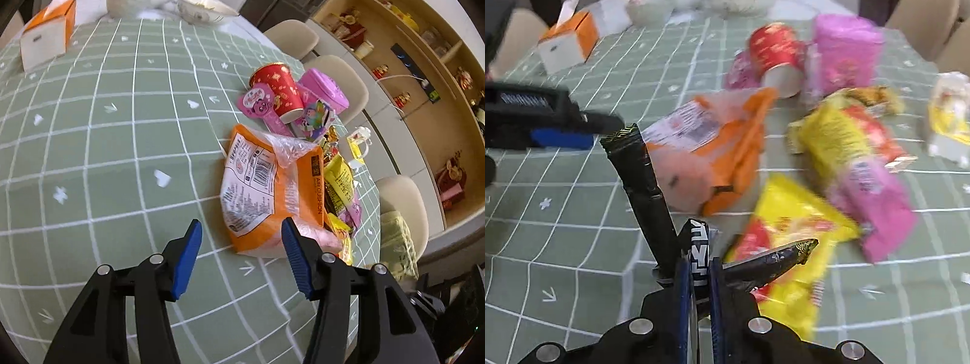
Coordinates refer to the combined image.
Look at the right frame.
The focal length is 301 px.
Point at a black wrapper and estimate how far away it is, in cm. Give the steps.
Position in the image: (642, 182)
Opposite edges: (633, 211), (664, 198)
Apparent span = sqrt((664 - 633)**2 + (211 - 198)**2) = 34 px
Actual span ~ 1.4 cm
Depth = focal length * actual span / apparent span = 301 * 1.4 / 34 = 12.4 cm
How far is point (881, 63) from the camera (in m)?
0.389
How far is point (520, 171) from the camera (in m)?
0.321
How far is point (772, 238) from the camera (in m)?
0.207
